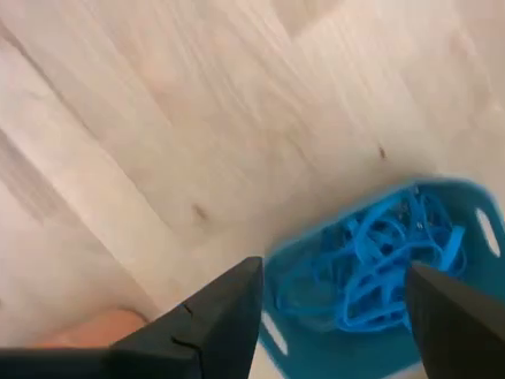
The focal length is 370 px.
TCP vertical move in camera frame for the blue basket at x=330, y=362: down
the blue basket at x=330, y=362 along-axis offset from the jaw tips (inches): 4.1
